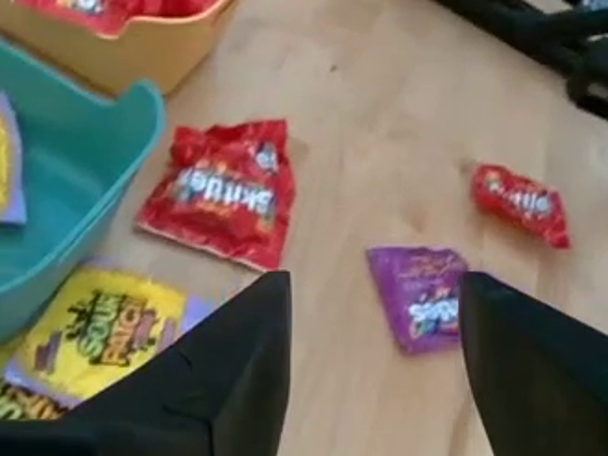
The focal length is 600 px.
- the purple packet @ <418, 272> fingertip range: 27.4 cm
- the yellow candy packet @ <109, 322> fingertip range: 20.5 cm
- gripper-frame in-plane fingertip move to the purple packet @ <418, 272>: right 4.4 cm, down 11.9 cm
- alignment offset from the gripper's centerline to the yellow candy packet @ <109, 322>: left 11.3 cm, down 9.4 cm
